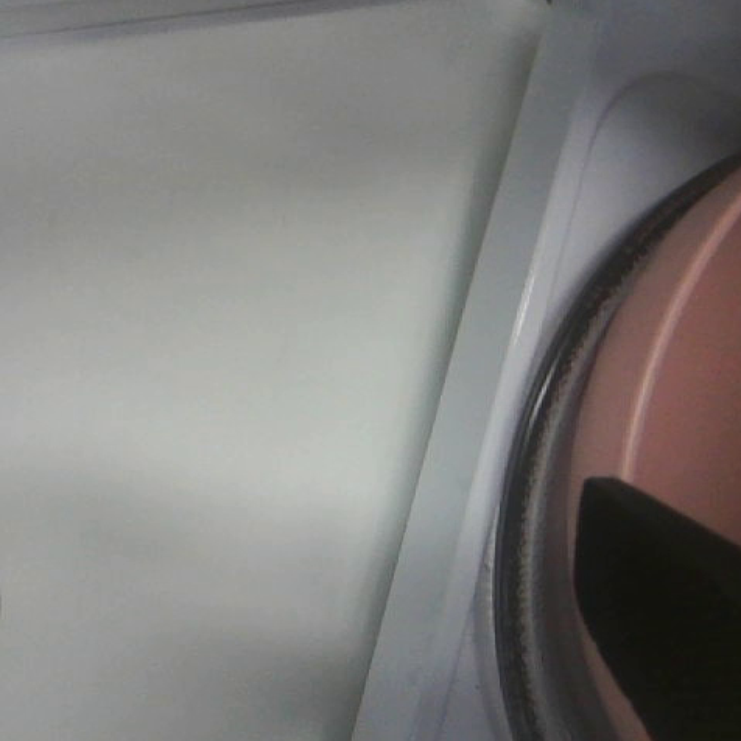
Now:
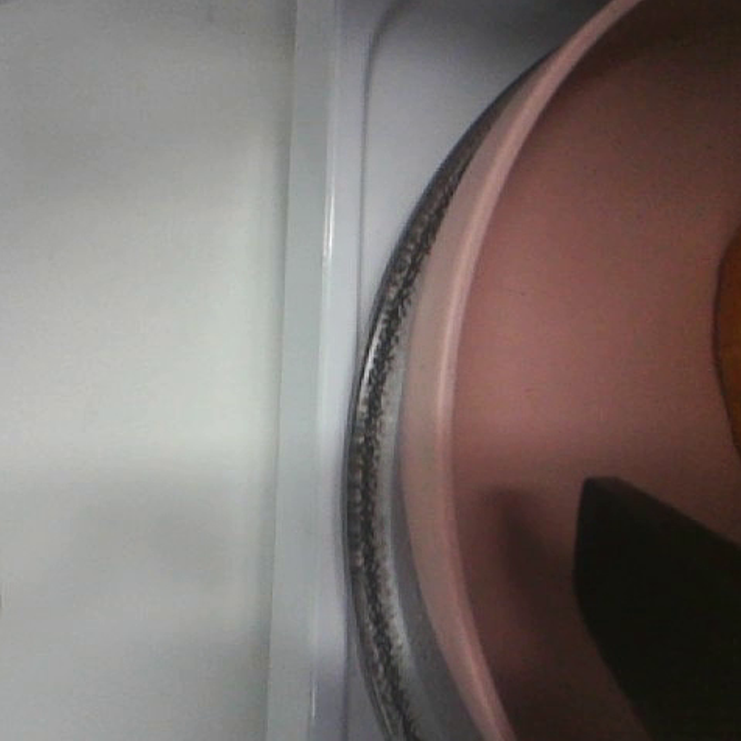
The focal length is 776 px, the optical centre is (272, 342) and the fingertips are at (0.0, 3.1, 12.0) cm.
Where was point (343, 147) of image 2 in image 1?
[566, 176]
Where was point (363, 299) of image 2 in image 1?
[551, 312]
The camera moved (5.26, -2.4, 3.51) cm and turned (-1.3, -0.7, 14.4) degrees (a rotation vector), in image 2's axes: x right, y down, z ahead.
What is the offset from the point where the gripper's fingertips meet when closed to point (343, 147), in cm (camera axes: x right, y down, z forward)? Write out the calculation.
In image 1: (566, 176)
Lens distortion: small
Without the rotation = (566, 176) rotated by (1.3, 0.7, -14.4) degrees = (525, 87)
Disparity in x = 525 − 343 = 182 px
Pixels from centre = 525 − 272 = 253 px
Depth = (focal length × move right − pixels from centre × move ahead) ÷ disparity = (776 × 5.26 − 253 × 3.51) ÷ 182 = (4081.76 − 888.03) ÷ 182 = 3193.73 ÷ 182 = 17.5 cm
Right of the camera = (x − centre x) × depth ÷ focal length = (343 − 272) × 17.5 ÷ 776 = 1.6 cm
Down from the camera = (y − centre y) × depth ÷ focal length = (147 − 342) × 17.5 ÷ 776 = -4.4 cm
Offset = (right, down, depth) − fingertips = (1.6, -4.4, 17.5) − (0.0, 3.1, 12.0) = (1.6, -7.5, 5.5) cm
Between the fingers? no
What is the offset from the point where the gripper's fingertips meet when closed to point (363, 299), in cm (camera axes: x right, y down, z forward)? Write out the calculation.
In image 1: (551, 312)
Lens distortion: small
Without the rotation = (551, 312) rotated by (1.3, 0.7, -14.4) degrees = (544, 224)
Disparity in x = 544 − 363 = 181 px
Pixels from centre = 544 − 272 = 272 px
Depth = (focal length × move right − pixels from centre × move ahead) ÷ disparity = (776 × 5.26 − 272 × 3.51) ÷ 181 = (4081.76 − 954.72) ÷ 181 = 3127.04 ÷ 181 = 17.3 cm
Right of the camera = (x − centre x) × depth ÷ focal length = (363 − 272) × 17.3 ÷ 776 = 2.0 cm
Down from the camera = (y − centre y) × depth ÷ focal length = (299 − 342) × 17.3 ÷ 776 = -1.0 cm
Offset = (right, down, depth) − fingertips = (2.0, -1.0, 17.3) − (0.0, 3.1, 12.0) = (2.0, -4.1, 5.3) cm
Between the fingers? no
